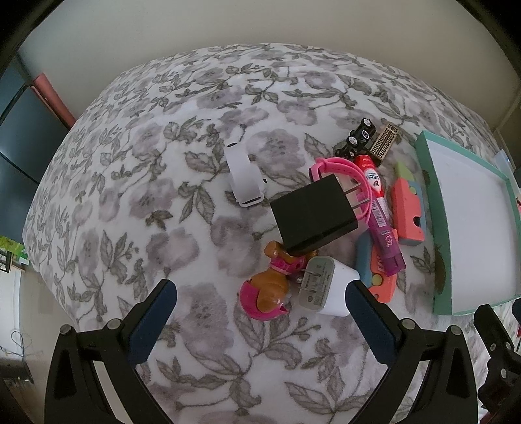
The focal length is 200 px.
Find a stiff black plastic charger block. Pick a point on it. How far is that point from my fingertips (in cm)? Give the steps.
Where the fingertips would meet: pixel (259, 276), depth ≈ 13.1 cm
Stiff black plastic charger block: pixel (315, 214), depth ≈ 12.6 cm
Ahead = object depth − fingertip depth = 12.6 − 13.1 = -0.5 cm
Right of the fingertips ≈ 3.6 cm
Down from the fingertips ≈ -4.1 cm
Distance = √(ahead² + right² + down²) = √((-0.5)² + 3.6² + (-4.1)²) = 5.5 cm
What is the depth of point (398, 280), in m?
0.158
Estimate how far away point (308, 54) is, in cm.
31.0
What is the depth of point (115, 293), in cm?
18.3
